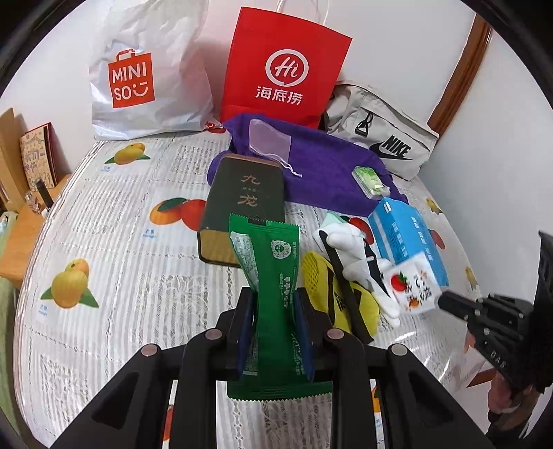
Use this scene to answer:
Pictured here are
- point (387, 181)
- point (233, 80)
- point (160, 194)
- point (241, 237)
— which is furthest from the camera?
point (387, 181)

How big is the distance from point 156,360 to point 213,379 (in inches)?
0.89

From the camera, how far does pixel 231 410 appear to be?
141 millimetres

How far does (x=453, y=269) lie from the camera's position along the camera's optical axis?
1.135ft

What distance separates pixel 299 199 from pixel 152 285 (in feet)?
0.751

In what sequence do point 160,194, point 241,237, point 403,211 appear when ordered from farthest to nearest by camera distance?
point 403,211 > point 160,194 > point 241,237

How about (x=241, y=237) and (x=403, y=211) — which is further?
(x=403, y=211)

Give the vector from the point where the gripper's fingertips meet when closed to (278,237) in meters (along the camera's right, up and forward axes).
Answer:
(0.004, 0.037, 0.020)

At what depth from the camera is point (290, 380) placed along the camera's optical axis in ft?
0.302

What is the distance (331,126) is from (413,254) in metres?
0.383

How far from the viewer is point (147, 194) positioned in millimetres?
253

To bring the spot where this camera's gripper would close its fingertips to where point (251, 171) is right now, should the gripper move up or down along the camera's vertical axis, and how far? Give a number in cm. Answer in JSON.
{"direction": "up", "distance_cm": 11.2}

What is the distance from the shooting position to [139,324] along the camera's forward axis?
0.163 metres

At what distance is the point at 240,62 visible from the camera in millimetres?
293

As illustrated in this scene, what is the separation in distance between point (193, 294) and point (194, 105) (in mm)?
328

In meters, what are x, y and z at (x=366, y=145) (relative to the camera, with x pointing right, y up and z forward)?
(0.229, 0.232, 0.450)

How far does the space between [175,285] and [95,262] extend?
4.24 inches

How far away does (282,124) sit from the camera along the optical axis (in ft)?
1.324

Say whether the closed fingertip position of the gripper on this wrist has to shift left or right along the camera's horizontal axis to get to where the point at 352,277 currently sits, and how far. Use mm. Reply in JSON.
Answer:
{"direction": "right", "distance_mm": 83}

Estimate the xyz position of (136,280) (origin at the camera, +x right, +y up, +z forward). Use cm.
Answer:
(-14.4, -4.3, 18.7)

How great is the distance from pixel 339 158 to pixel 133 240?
1.390 ft

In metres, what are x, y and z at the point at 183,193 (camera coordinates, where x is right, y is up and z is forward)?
(-0.124, 0.064, 0.269)

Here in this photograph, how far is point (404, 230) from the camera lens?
26.3cm

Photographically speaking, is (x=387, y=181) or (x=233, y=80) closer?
(x=233, y=80)

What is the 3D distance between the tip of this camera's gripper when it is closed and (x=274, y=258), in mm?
24

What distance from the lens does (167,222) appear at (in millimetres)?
238

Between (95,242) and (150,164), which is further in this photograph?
(150,164)
